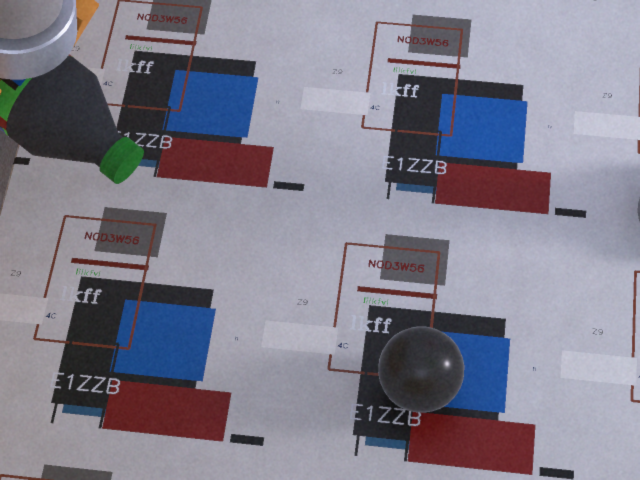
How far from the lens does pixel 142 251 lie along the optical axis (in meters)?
1.37

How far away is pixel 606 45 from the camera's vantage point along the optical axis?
1478 mm

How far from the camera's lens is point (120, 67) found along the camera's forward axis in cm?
147.5

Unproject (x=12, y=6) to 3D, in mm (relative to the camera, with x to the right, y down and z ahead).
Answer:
(-187, -142, 993)

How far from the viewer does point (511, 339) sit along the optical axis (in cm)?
131.9

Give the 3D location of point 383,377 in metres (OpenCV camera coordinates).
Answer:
(0.049, 0.105, 1.255)

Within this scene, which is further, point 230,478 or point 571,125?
point 571,125

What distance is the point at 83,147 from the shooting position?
1095mm

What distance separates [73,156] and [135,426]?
27.3cm

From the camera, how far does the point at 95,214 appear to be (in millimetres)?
1391

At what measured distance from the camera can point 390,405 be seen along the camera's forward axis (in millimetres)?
1289

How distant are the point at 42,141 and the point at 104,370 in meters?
0.28

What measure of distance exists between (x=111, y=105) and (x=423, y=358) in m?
0.40

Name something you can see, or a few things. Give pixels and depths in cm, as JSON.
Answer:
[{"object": "ball", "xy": [421, 369], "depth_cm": 123.5}]

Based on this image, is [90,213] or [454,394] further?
[90,213]

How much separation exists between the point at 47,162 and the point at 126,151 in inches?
13.64

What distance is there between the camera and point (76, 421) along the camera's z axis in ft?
4.22
